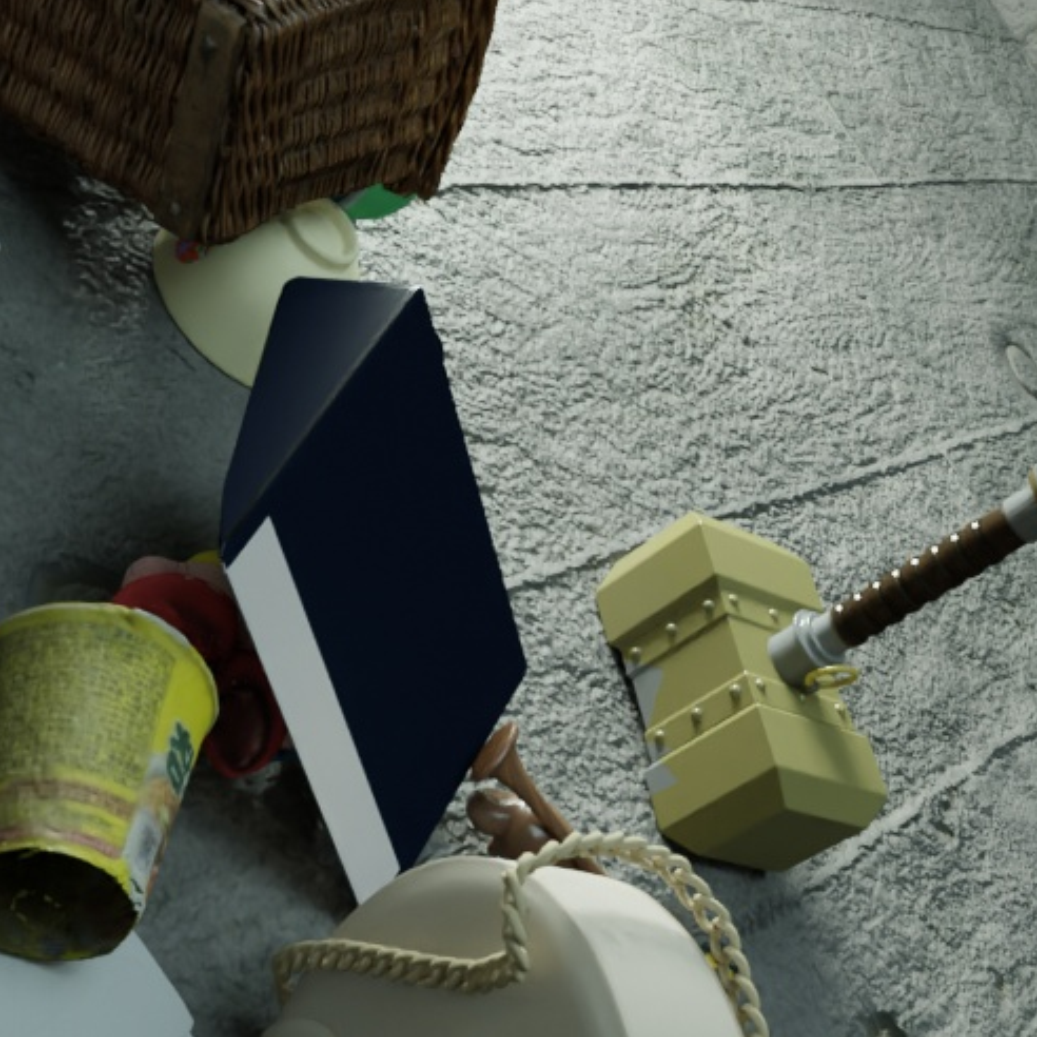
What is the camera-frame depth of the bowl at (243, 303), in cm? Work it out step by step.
Edge pixels: (152, 270), (360, 270)
Real size across the view ≈ 11.1 cm
Size in the image = 360 - 152 = 208 px
Focal length ≈ 1930 px
Distance = focal length · real size / size in the image = 1930 · 11.1 / 208 = 103.0 cm
